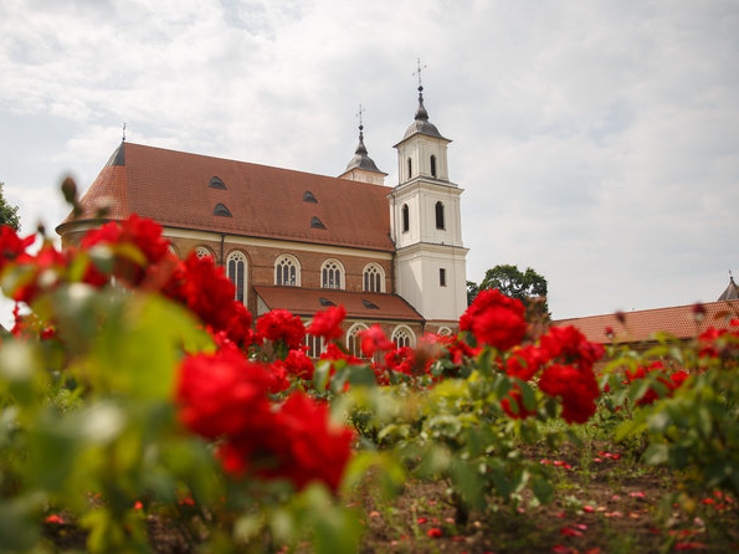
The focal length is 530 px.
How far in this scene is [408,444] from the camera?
8.65ft

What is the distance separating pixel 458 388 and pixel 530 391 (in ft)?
1.02

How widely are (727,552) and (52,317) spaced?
254 cm

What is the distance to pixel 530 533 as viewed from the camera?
249cm

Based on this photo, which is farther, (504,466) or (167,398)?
(504,466)

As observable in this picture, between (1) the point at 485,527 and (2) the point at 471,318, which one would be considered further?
(2) the point at 471,318

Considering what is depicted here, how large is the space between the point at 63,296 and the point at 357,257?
26.9 meters

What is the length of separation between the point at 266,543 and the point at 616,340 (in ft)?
5.86

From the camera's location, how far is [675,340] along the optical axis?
2.22 m

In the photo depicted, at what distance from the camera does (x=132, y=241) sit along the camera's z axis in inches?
65.3

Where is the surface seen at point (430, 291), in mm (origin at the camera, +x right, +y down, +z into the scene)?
(3144, 738, 27655)

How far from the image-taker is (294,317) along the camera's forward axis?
314cm

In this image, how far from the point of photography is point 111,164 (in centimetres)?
2384

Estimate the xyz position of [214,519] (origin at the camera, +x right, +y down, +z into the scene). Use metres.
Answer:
(-0.56, 0.87, 1.88)

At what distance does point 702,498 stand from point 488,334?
5.02 feet

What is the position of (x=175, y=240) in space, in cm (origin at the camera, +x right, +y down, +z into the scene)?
(-844, -160, 2283)

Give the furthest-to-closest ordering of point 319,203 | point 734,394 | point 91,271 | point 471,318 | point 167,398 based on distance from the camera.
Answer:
point 319,203 → point 471,318 → point 734,394 → point 91,271 → point 167,398

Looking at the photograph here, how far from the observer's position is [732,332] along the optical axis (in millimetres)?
2612

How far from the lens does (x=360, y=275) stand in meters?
27.9

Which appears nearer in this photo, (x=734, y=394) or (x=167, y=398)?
(x=167, y=398)

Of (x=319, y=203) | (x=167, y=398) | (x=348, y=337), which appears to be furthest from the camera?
(x=319, y=203)

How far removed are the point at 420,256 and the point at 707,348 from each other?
83.8 feet

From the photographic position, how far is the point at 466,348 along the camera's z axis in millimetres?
3394
